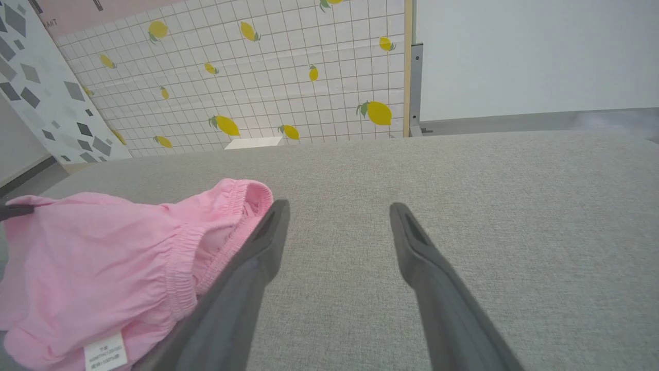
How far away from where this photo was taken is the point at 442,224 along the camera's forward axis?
0.231m

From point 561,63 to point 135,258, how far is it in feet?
3.909

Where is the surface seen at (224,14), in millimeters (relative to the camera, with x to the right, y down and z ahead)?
(-315, -510, 755)

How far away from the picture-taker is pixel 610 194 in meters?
0.228

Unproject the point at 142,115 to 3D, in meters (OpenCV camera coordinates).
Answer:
(-0.772, -0.280, 1.036)

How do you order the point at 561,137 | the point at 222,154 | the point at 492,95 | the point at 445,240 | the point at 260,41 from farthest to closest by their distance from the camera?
the point at 492,95 → the point at 260,41 → the point at 222,154 → the point at 561,137 → the point at 445,240

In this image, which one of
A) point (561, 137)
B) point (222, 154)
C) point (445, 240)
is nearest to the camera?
point (445, 240)

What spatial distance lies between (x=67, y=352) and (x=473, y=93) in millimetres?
1124

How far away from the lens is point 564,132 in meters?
0.336

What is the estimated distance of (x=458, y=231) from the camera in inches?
8.74

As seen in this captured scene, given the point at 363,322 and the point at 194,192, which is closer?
the point at 363,322

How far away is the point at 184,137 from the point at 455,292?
1.216 meters

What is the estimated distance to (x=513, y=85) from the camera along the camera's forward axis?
0.872m

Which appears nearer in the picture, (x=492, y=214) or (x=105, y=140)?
(x=492, y=214)

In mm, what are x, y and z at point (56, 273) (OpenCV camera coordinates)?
(-236, 79, 209)

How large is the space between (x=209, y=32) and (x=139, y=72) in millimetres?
351

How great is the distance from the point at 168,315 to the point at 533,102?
118.0cm

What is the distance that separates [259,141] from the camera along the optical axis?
0.982 meters

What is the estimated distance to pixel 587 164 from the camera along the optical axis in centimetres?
26.9

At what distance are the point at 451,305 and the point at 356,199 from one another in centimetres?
21.5

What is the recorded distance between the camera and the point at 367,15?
69.8cm

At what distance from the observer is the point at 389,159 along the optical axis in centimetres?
34.0

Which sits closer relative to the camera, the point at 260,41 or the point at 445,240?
the point at 445,240
